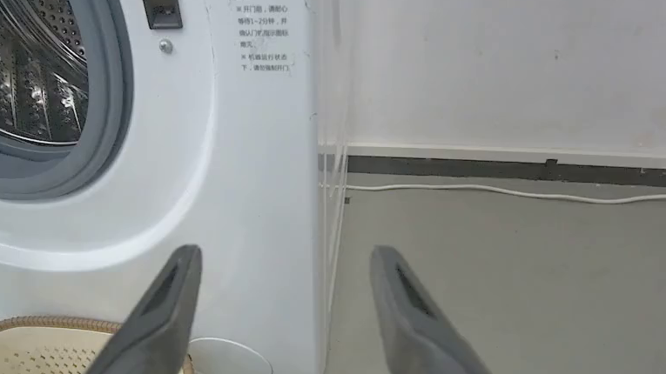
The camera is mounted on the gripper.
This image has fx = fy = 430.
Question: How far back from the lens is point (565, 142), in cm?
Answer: 86.4 centimetres.

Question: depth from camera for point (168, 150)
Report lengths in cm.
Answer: 33.0 centimetres.

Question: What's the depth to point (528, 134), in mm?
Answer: 862 millimetres.

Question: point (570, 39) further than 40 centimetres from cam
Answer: Yes.

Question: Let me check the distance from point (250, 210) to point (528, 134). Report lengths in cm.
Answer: 69.0 centimetres.

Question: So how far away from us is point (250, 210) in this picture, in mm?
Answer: 332 millimetres.

